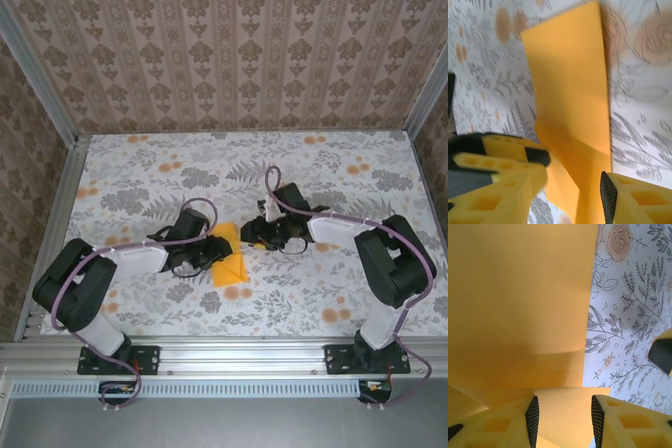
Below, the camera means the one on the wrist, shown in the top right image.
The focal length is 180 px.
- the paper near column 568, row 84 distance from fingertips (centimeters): 8.1
